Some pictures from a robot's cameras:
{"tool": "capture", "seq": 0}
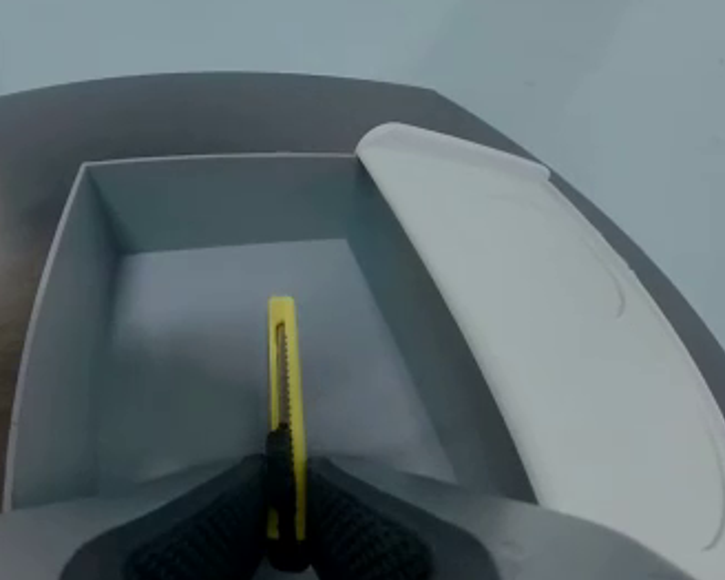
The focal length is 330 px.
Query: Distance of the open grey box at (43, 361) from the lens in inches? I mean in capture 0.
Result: 2.6 in
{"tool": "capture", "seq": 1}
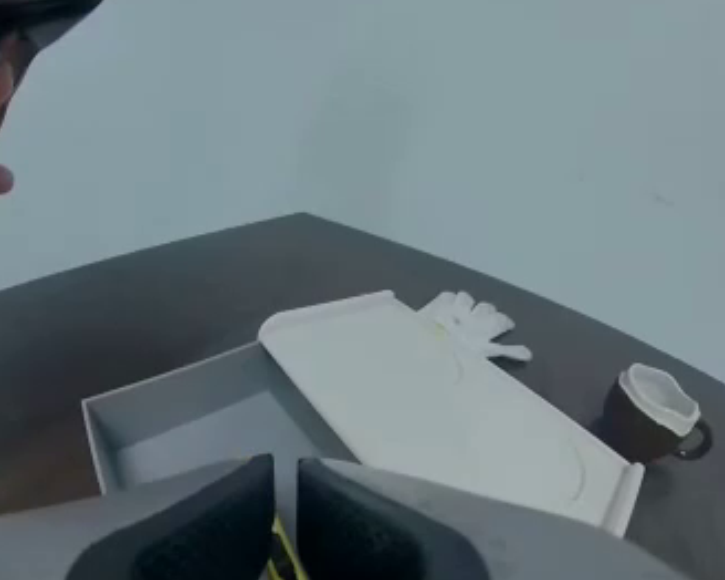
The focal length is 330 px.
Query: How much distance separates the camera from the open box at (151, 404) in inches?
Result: 7.6 in
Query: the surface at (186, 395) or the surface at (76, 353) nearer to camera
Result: the surface at (186, 395)
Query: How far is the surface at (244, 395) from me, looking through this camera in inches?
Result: 10.2 in
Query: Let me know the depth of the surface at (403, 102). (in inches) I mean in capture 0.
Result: 21.6 in
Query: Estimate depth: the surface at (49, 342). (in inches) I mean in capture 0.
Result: 2.9 in
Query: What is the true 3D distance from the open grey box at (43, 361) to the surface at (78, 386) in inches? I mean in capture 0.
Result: 1.1 in
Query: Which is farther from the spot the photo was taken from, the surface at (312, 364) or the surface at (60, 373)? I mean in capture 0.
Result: the surface at (312, 364)
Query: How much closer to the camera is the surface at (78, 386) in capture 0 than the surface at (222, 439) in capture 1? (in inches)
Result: 5.4 in
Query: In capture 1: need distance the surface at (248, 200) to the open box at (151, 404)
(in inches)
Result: 25.4 in
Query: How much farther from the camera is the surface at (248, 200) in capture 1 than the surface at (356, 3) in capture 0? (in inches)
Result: 10.7 in
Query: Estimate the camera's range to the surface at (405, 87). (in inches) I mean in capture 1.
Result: 27.3 in
